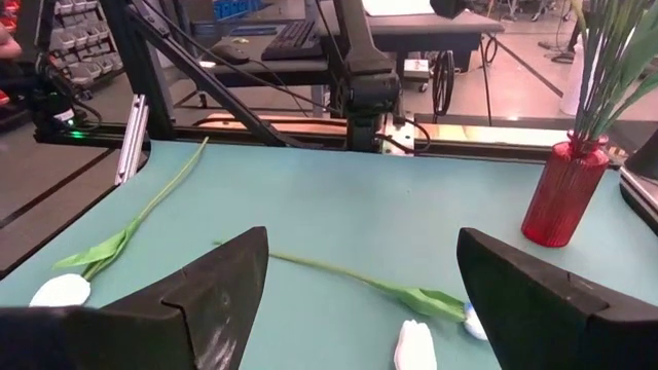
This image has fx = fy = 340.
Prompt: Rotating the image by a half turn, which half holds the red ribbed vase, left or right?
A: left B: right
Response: A

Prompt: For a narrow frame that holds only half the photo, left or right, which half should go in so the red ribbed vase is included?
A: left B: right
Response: B

